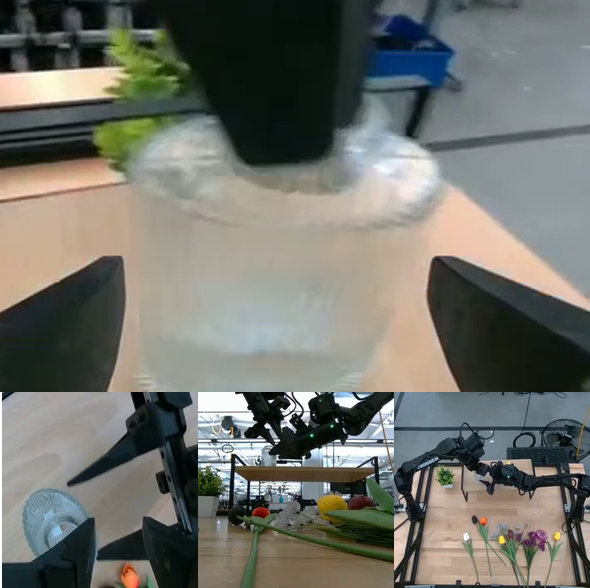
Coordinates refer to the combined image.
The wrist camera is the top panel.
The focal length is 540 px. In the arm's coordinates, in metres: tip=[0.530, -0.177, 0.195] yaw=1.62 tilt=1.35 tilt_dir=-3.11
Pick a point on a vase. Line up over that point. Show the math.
Vase: pixel (260, 283)
Spot straight below the gripper: (273, 277)
Offset right in the image ≈ -0.002 m
Offset up in the image ≈ 0.002 m
Image right, in the arm's axes = (cos(yaw), sin(yaw)) = (cos(1.62), sin(1.62)) = (-0.049, 0.999)
Image up, in the arm's axes = (-sin(yaw), cos(yaw)) = (-0.999, -0.049)
Move = offset right · image right + offset up · image up = -0.002 · (-0.049, 0.999) + 0.002 · (-0.999, -0.049) = (-0.002, -0.002) m
Target = tip + move = (0.530, -0.177) + (-0.002, -0.002) = (0.528, -0.179) m
Distance to move = √((-0.002)² + (-0.002)²) = 0.003 m
Lined up before moving (within 0.02 m)? 0.003 < 0.02, so yes
